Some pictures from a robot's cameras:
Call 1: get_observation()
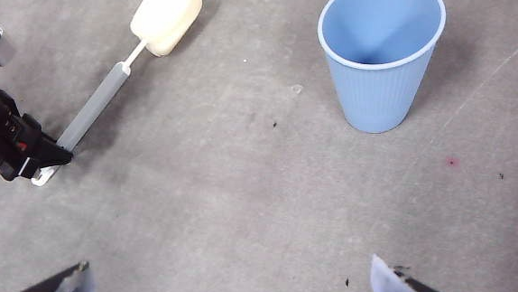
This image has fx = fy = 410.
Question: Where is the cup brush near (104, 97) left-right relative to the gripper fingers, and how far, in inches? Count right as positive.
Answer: -5.8

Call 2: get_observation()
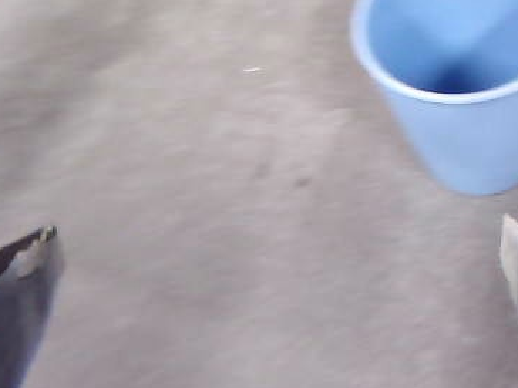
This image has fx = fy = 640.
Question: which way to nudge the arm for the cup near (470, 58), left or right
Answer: right

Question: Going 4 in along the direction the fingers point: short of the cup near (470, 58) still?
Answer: yes

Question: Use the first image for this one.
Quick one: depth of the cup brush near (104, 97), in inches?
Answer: 17.9

